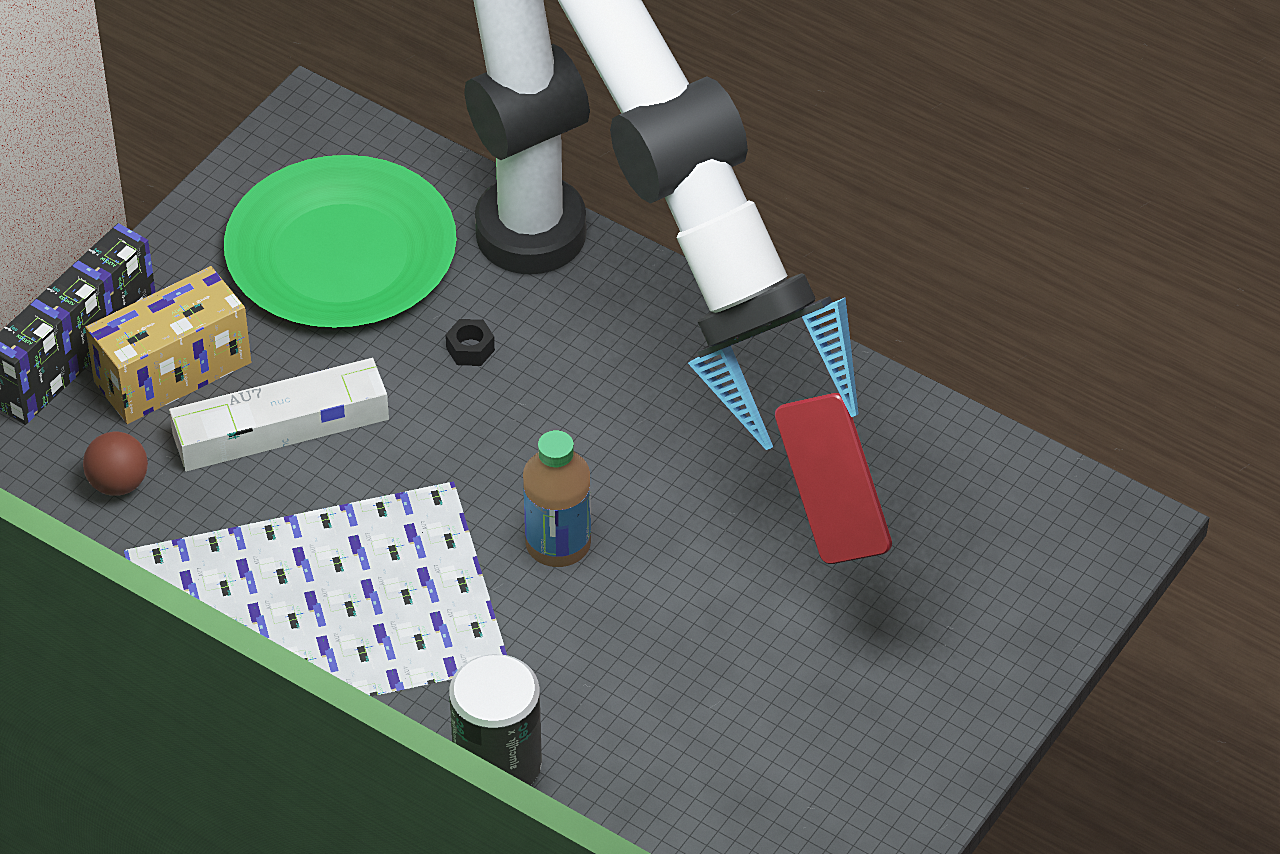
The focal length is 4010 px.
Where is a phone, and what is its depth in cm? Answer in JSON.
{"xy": [833, 479], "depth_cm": 333.2}
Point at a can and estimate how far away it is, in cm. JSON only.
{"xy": [498, 714], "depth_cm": 326.3}
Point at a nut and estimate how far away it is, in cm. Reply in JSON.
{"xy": [470, 333], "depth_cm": 365.8}
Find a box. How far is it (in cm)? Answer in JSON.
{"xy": [63, 318], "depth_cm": 356.8}
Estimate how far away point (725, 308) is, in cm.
330.1
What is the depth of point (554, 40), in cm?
483.1
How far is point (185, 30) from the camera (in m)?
4.84
